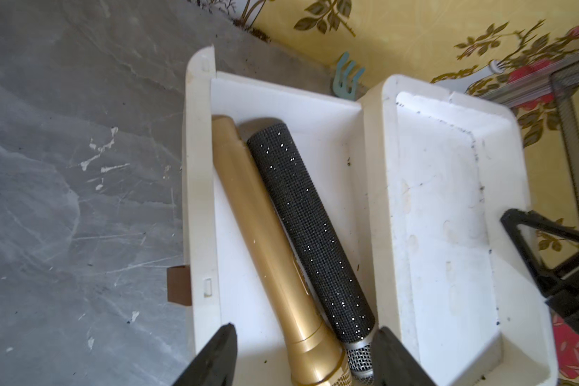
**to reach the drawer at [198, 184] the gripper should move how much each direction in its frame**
Getting the fingertips onto the drawer at [198, 184] requires moving 5.6 centimeters left, 3.9 centimeters up and 6.0 centimeters forward.

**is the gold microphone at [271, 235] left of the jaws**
yes

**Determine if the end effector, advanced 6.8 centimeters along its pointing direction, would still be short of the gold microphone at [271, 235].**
yes

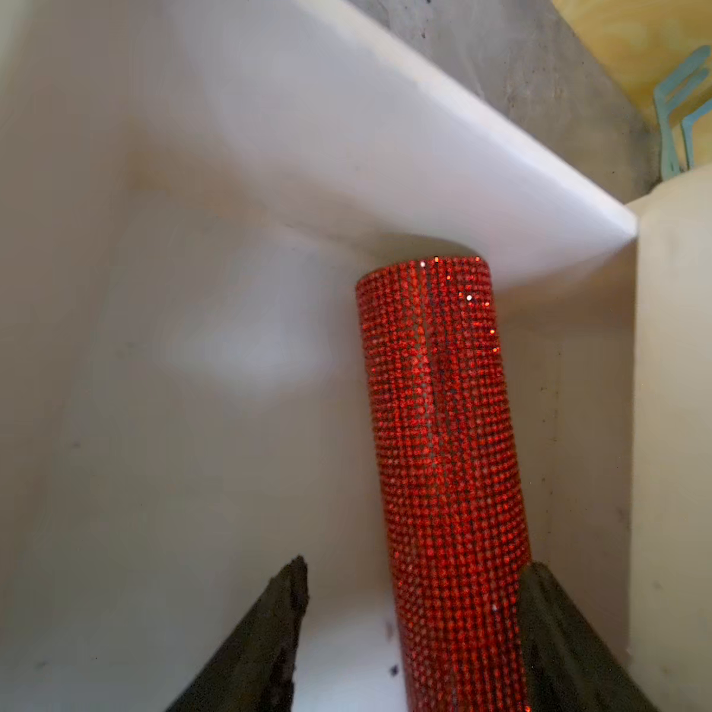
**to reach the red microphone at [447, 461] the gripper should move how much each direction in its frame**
Getting the fingertips onto the red microphone at [447, 461] requires moving 1.0 centimeters right, 2.1 centimeters up and 1.7 centimeters forward.

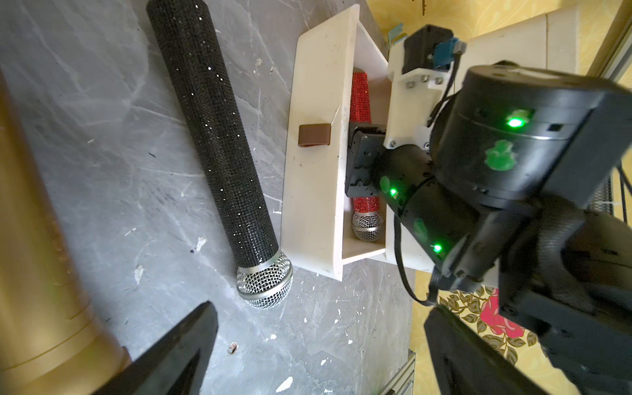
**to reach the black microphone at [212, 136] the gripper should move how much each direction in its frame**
Getting the fingertips onto the black microphone requires moving 7.8 centimeters left, 4.8 centimeters up and 10.2 centimeters forward.

